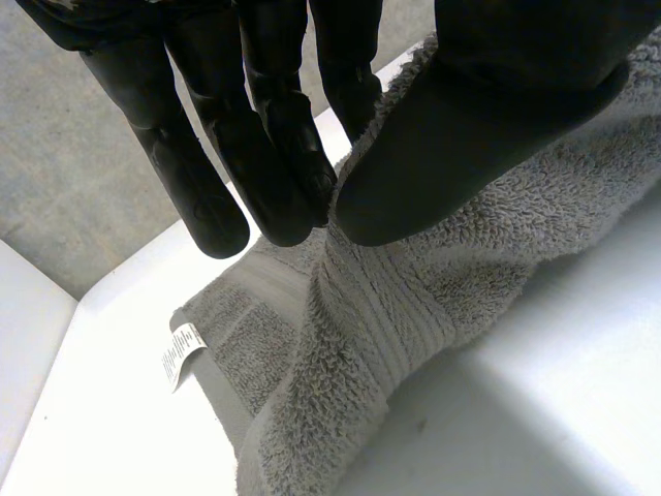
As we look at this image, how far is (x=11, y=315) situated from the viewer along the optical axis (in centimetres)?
49.4

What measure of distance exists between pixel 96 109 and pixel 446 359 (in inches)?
24.70

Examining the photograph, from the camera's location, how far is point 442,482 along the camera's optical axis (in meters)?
0.149

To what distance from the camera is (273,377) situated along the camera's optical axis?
237mm

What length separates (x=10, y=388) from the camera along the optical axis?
0.415 m

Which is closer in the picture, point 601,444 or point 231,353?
point 601,444

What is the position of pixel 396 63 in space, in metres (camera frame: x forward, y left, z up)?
(0.704, -0.113, 0.328)

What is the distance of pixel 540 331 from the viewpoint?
0.563 feet

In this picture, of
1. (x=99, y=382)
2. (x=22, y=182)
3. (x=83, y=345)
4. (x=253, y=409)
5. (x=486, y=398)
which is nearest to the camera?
(x=486, y=398)

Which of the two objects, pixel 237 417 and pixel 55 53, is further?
pixel 55 53

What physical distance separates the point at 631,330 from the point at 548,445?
2.21 inches

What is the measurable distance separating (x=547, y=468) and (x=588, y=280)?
0.278 feet

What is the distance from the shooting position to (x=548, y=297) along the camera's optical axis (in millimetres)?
182

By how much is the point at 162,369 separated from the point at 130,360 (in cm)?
7.0

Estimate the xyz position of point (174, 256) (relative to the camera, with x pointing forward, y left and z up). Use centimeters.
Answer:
(54.3, 21.1, -0.7)

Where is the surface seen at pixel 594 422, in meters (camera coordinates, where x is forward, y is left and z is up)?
(0.138, -0.090, -0.059)

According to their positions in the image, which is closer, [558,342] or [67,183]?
[558,342]

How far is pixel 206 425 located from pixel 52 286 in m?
0.516

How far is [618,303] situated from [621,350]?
0.023 metres

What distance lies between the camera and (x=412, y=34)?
2.383 feet

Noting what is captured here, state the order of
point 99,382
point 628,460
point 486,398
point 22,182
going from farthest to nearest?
point 22,182, point 99,382, point 486,398, point 628,460

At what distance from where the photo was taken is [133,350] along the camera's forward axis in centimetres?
39.0

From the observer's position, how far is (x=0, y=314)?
481mm
